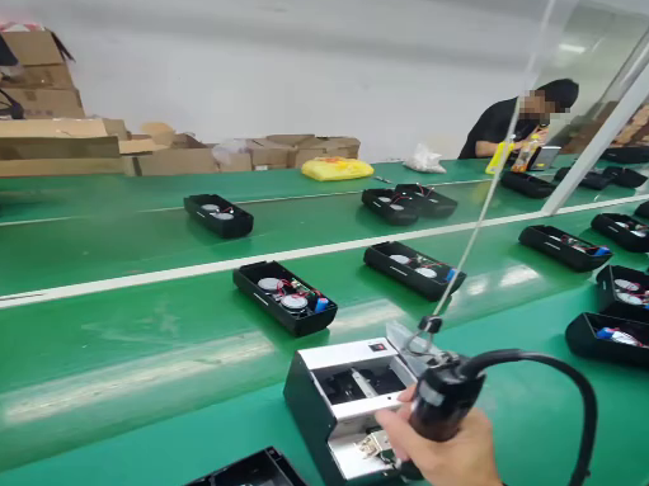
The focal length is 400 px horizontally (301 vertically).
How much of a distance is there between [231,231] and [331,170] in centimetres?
71.5

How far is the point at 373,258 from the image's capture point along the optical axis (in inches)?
37.73

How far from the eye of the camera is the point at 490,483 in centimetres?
27.1

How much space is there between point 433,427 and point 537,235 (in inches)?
44.05

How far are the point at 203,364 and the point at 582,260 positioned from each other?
1.069 meters

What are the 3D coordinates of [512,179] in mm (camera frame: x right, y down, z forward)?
(805, -340, 1919)

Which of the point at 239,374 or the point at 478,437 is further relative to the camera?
the point at 239,374

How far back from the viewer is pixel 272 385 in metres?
0.569

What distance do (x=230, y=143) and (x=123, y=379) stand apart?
2989 millimetres

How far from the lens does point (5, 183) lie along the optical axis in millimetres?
1029

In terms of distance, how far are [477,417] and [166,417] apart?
0.406 meters

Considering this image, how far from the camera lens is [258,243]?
1.053m

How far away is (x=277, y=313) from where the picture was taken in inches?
26.85

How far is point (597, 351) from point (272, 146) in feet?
10.208

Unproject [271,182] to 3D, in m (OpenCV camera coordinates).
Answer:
(-0.194, -0.270, 1.489)

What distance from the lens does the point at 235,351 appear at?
628mm

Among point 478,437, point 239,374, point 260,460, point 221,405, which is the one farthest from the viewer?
point 239,374

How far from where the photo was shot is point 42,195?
3.534 feet

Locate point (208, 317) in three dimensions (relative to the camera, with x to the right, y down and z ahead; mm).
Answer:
(-217, 183, 710)

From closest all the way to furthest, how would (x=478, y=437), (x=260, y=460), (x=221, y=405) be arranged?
(x=478, y=437) < (x=260, y=460) < (x=221, y=405)

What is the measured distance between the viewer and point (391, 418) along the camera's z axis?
0.301 m

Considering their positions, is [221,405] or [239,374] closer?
[221,405]
